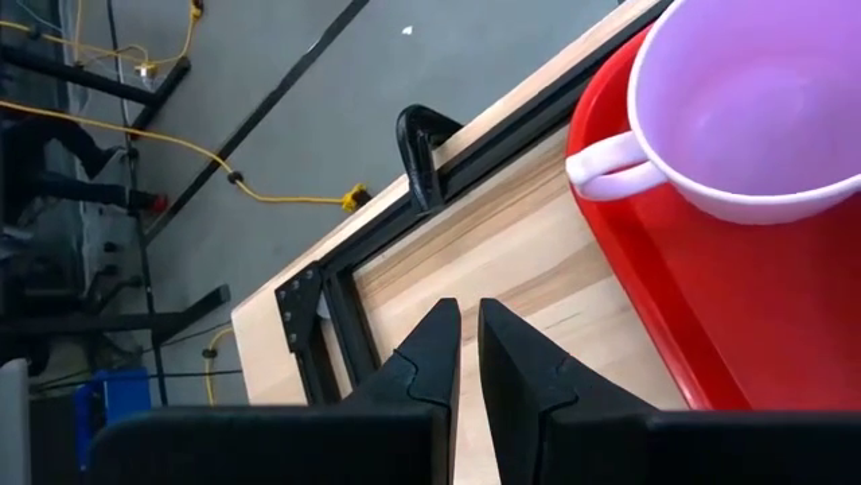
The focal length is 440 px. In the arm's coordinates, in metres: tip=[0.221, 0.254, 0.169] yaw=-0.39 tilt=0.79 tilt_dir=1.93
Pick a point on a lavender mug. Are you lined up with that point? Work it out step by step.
Lavender mug: at (754, 108)
Going straight down, the gripper lands at: (622, 329)
Gap right in the picture ≈ 0.074 m
Gap up in the picture ≈ 0.103 m
Picture right, in the arm's axes = (cos(yaw), sin(yaw)) = (cos(-0.39), sin(-0.39)) = (0.925, -0.380)
Picture up, in the arm's axes = (-sin(yaw), cos(yaw)) = (0.380, 0.925)
Move = gap right * picture right + gap up * picture up = 0.074 * (0.925, -0.380) + 0.103 * (0.380, 0.925) = (0.108, 0.067) m
Goal = tip + move = (0.221, 0.254) + (0.108, 0.067) = (0.329, 0.321) m
Distance to move = sqrt(0.108^2 + 0.067^2) = 0.127 m
Lined up (within 0.02 m)? 0.127 >= 0.02, so no
